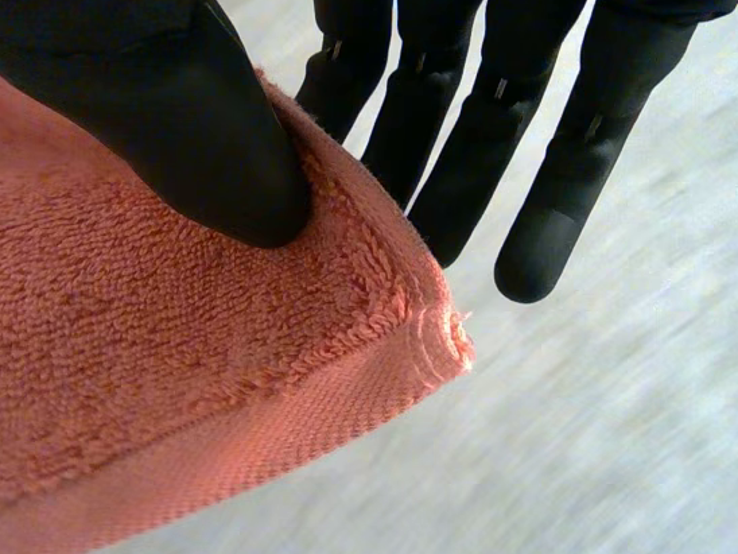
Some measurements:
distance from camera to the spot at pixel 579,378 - 0.59 meters.
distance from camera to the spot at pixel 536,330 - 0.59 meters.
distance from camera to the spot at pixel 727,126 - 0.66 meters.
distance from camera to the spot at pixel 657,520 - 0.59 meters.
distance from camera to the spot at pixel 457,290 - 0.57 meters.
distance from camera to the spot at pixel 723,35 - 0.67 meters.
